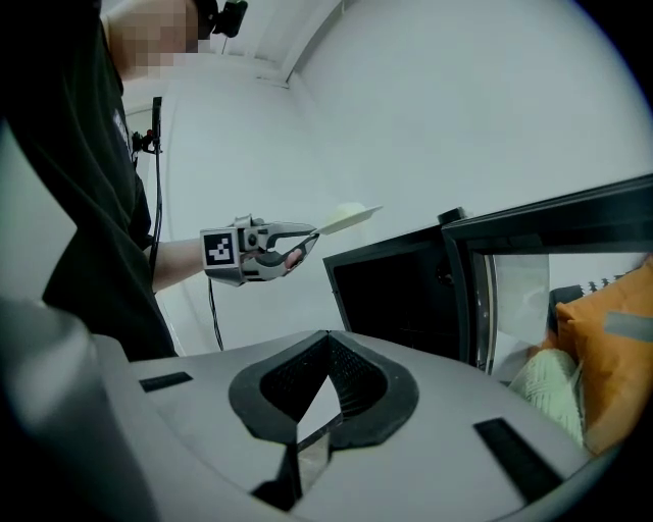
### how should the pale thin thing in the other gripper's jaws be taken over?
Pinch the free end gently.

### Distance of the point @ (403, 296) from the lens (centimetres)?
49 centimetres

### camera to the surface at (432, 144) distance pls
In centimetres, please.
49 centimetres

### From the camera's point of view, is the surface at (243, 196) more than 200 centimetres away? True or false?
False

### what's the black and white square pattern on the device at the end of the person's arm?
It looks like a fiducial marker.

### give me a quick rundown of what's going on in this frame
Someone in dark clothing is standing on the left, with a hand-held gripper at the end of their arm holding a pale, thin item. A dark-framed opening is on the right with an orange cushion-like item visible through it. The walls are plain and white, and the camera's own gripper fills the bottom of the view.

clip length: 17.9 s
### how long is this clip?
The clip is 17.9 s long.

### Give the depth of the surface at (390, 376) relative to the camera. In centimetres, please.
5 centimetres

